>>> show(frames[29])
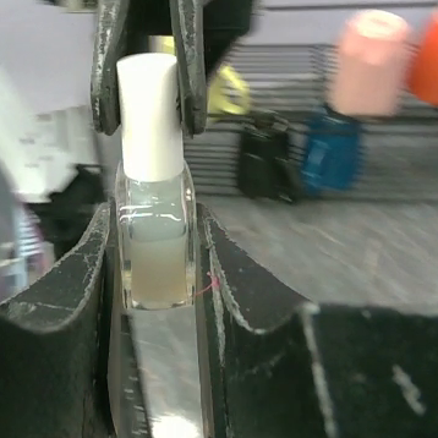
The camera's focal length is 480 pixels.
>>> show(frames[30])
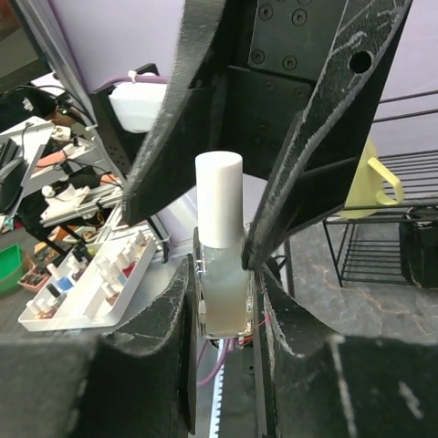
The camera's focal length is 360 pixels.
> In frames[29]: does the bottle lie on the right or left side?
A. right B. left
B
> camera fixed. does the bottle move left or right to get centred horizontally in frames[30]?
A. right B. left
A
